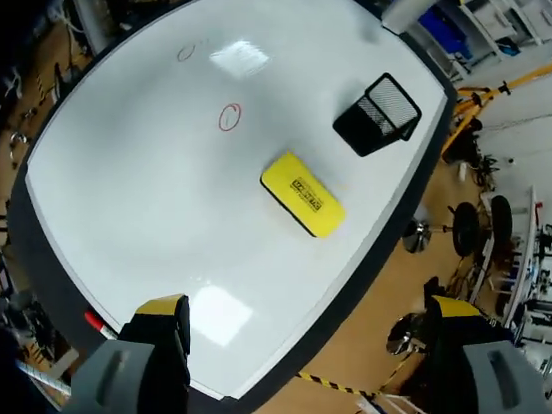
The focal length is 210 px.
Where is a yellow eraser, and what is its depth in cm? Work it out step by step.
Pixel: (286, 179)
Endpoints: (272, 164), (335, 227)
Apparent span = sqrt((335 - 272)^2 + (227 - 164)^2) = 89 px
Physical span ≈ 10.9 cm
Distance = focal length * physical span / apparent span = 210 * 10.9 / 89 = 25.7 cm
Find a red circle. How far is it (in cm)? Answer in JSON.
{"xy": [233, 106], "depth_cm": 25.2}
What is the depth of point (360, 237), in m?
0.306
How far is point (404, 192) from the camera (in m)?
0.348
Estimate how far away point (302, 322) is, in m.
0.267
